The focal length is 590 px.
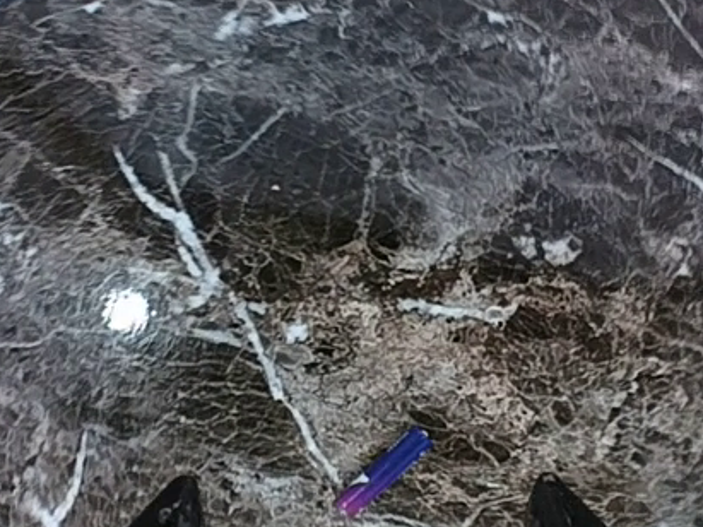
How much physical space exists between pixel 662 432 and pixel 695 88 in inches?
6.20

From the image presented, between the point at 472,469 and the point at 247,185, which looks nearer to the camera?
the point at 472,469

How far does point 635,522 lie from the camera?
0.204 metres

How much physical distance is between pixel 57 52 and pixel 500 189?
0.223 m

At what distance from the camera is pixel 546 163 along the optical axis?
232 millimetres

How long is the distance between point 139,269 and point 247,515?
108 mm

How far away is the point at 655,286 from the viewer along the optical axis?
22.0 centimetres

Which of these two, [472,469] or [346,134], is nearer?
[472,469]

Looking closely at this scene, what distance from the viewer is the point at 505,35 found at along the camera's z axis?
0.244 metres

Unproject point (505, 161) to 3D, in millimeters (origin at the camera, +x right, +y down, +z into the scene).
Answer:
(64, -41, 233)

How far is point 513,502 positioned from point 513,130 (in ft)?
0.495

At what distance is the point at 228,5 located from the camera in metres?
0.253

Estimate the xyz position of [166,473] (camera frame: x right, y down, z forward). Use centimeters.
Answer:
(-7.3, 8.5, 21.7)

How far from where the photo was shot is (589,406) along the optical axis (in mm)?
214

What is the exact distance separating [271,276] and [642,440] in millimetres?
164

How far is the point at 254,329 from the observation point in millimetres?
226

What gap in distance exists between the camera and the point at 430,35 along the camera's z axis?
0.245 m

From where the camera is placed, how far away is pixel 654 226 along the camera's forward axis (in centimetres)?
22.5

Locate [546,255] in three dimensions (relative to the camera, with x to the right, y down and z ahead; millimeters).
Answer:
(78, -2, 225)

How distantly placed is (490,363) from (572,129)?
0.345 feet
